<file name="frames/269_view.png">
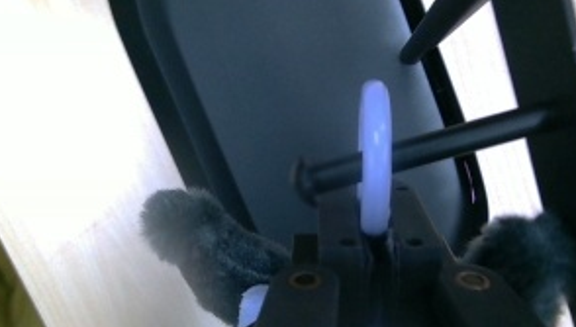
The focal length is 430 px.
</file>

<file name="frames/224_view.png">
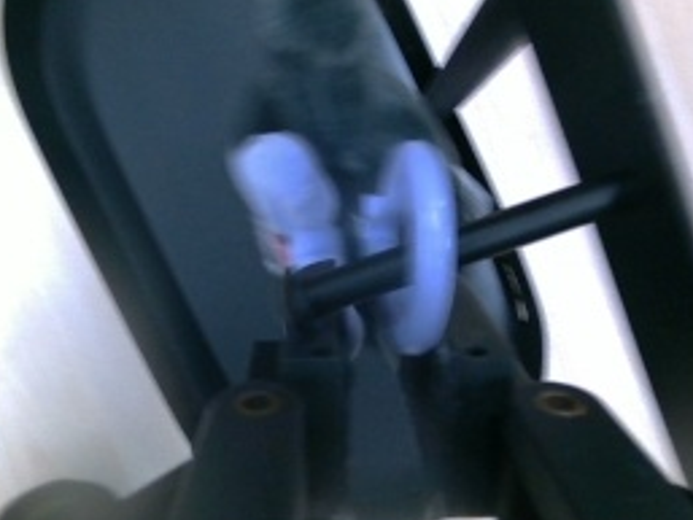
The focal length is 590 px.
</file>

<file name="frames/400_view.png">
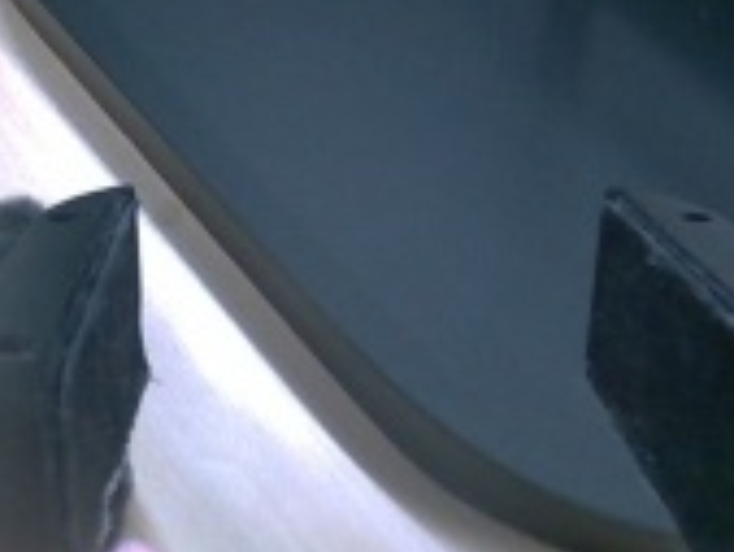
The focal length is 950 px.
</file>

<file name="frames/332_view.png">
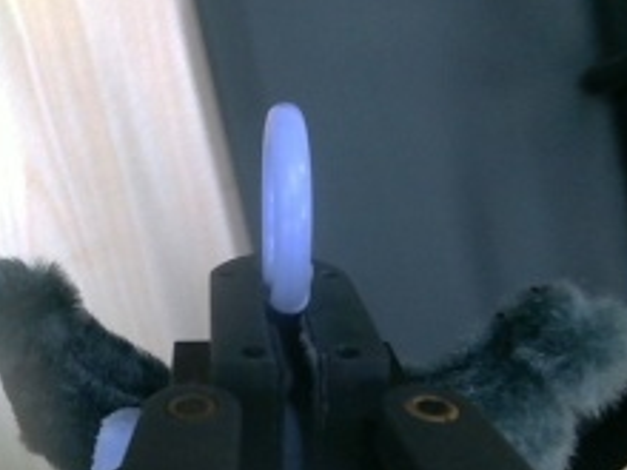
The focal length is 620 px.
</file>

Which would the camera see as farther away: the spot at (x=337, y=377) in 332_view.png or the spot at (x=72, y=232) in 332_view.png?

the spot at (x=72, y=232) in 332_view.png

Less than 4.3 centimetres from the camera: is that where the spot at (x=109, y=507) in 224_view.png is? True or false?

false

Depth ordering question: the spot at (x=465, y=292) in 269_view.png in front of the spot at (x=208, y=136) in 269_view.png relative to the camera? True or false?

true

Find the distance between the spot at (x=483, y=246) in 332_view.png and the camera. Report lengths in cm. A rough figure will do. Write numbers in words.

twenty-six centimetres

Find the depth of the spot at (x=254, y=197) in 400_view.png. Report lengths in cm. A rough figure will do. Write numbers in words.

twenty-one centimetres

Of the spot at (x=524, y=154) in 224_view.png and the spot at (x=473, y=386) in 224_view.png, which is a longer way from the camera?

the spot at (x=524, y=154) in 224_view.png

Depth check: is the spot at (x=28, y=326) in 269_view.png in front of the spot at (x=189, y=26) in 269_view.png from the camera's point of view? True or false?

false

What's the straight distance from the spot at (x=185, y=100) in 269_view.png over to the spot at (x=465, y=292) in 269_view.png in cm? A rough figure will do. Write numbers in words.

twenty-three centimetres

